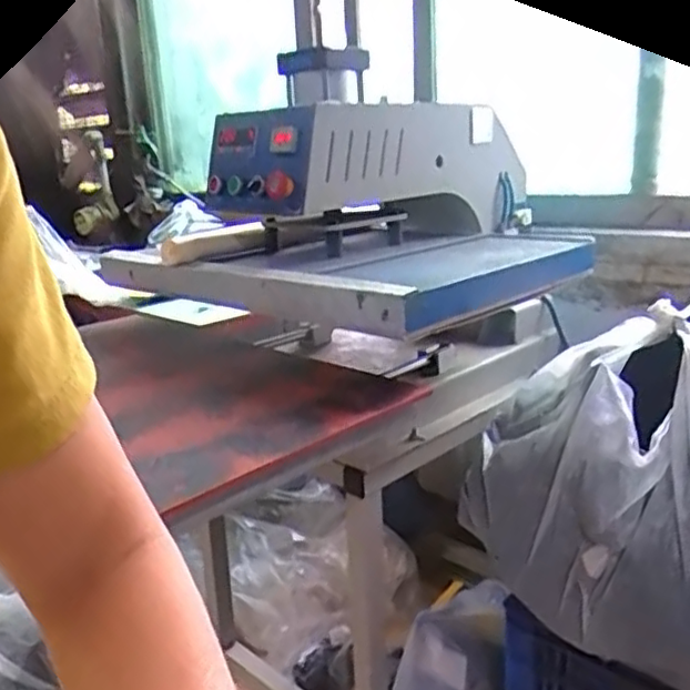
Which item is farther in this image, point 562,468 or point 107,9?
point 107,9

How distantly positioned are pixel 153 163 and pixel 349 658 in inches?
75.03

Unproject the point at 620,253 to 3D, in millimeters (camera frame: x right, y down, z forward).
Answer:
(613, -204, 1554)

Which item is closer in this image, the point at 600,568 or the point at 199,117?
the point at 600,568

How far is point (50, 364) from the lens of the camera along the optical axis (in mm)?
279

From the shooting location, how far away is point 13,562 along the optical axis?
302 millimetres

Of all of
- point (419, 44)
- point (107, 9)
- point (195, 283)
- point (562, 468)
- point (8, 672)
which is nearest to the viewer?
point (562, 468)

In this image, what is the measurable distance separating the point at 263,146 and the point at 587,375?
58.4cm

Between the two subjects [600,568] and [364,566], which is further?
[364,566]

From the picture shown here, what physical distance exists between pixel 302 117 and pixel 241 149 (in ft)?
0.40

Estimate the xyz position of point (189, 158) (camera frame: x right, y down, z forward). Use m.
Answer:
(-0.573, -0.687, 2.566)

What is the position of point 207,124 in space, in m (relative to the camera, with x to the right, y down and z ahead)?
(-0.496, -0.798, 2.530)

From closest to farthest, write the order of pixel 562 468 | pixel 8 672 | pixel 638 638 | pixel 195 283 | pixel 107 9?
pixel 638 638 < pixel 562 468 < pixel 195 283 < pixel 8 672 < pixel 107 9

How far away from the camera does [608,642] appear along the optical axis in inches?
34.06

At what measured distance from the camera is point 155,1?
256.1 cm

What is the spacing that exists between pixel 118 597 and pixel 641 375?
839 mm

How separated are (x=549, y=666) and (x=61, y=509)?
99.2 cm

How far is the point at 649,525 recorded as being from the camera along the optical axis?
32.59 inches

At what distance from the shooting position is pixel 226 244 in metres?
1.16

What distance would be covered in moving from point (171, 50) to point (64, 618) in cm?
259.0

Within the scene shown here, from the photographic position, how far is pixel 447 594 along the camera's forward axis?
4.348 feet

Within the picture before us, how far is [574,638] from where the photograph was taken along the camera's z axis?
3.009 feet

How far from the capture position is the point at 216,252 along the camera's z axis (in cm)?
112.1
